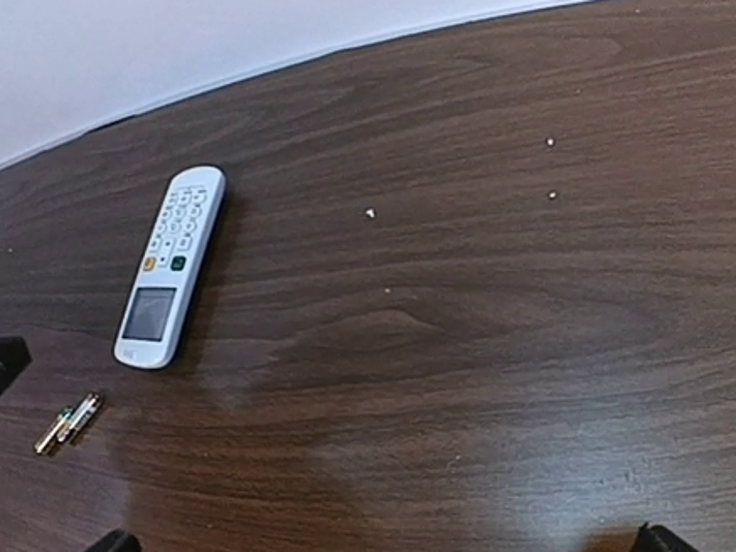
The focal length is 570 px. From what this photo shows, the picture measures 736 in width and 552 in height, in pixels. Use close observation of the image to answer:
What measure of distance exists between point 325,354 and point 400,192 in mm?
105

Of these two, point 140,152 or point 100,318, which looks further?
point 140,152

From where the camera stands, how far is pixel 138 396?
34.0cm

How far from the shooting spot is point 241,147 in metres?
0.414

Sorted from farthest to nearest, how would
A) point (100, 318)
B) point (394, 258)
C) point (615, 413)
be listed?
point (100, 318) → point (394, 258) → point (615, 413)

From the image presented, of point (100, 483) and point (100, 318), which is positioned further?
point (100, 318)

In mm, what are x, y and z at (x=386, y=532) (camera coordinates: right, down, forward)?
(8, 118, 246)

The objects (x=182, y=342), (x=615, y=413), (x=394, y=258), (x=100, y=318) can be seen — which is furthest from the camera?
(x=100, y=318)

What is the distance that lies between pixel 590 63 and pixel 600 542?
278 mm

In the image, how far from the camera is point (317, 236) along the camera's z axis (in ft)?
1.125

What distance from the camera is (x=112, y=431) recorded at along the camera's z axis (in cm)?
33.6

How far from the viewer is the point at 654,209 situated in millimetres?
267

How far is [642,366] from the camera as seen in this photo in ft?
0.774

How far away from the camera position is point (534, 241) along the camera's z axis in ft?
0.940

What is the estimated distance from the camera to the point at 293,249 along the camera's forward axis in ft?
1.132

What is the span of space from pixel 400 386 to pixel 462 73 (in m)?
0.213

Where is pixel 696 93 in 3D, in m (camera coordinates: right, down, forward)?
(0.194, -0.108, 0.287)

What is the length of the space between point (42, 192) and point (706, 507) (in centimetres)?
60.2

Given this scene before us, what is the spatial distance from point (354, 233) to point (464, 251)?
0.226 ft

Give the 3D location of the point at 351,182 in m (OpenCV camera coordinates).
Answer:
(-0.011, -0.058, 0.353)

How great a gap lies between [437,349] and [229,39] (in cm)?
32.2

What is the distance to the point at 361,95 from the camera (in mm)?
390

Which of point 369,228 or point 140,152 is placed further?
point 140,152
